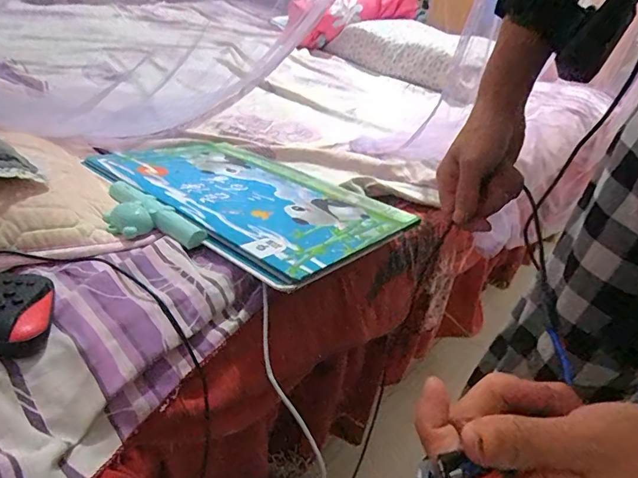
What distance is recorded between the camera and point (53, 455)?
248 mm

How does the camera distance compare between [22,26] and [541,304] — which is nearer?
[541,304]

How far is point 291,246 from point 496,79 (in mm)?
244

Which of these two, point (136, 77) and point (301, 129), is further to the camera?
point (136, 77)

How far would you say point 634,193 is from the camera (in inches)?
17.53

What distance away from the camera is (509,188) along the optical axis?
0.426 m

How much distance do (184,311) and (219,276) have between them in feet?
0.164

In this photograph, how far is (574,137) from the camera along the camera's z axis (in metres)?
1.265

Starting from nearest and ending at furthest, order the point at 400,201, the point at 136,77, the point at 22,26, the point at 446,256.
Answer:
the point at 400,201
the point at 446,256
the point at 136,77
the point at 22,26

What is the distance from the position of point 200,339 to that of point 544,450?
0.850ft

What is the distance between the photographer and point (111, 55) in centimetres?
107.3

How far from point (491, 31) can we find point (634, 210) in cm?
98.4

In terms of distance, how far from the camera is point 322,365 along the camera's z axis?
19.65 inches

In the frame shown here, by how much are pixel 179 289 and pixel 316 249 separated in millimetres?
140

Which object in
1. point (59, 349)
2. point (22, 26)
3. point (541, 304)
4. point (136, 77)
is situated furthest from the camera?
point (22, 26)

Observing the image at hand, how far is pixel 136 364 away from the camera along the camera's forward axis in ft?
1.018

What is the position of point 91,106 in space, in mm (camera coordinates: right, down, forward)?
(-531, -310, 966)

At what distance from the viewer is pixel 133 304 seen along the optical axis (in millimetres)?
344

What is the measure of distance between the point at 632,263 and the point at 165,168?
0.544 metres

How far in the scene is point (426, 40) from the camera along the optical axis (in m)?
1.320

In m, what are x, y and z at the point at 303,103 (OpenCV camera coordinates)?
(-0.041, -0.333, 1.065)

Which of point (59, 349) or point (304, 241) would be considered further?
point (304, 241)

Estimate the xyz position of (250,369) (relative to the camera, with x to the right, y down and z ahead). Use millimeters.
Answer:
(-64, 121, 397)
